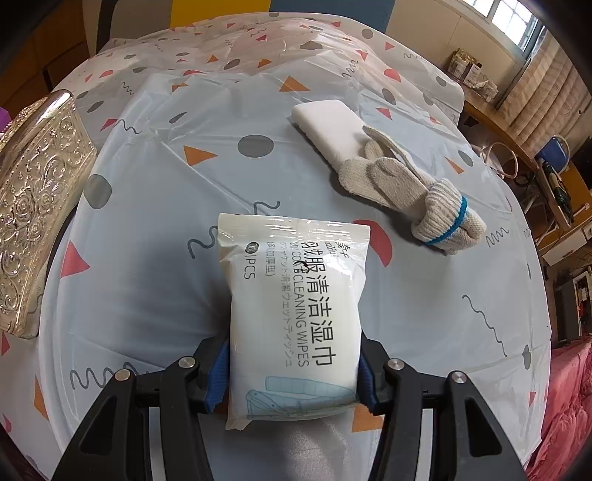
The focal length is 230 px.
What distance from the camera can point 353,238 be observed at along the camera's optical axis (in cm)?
11.2

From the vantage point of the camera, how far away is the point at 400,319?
0.13m

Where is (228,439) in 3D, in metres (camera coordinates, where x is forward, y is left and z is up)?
(0.091, 0.034, -0.098)

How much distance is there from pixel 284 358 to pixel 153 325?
83mm

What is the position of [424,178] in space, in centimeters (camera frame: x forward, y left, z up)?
(13.6, -9.6, 5.7)

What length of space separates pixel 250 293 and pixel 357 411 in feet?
0.30

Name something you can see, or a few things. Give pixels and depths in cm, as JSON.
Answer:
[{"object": "patterned plastic table cover", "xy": [148, 229], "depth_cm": 13.3}, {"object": "white sponge block", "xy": [326, 128], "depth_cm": 16.6}]

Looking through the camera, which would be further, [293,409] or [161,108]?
[161,108]

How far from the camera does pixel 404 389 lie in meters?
0.06

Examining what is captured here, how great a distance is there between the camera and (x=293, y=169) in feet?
0.56

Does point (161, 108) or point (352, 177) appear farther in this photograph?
point (161, 108)

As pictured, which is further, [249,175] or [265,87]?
[265,87]

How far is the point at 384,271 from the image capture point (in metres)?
0.14

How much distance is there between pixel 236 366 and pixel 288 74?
27.3cm

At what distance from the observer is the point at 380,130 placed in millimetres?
212

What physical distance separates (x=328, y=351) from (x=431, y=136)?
0.31m

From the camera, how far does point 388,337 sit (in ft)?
0.42

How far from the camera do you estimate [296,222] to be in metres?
0.11
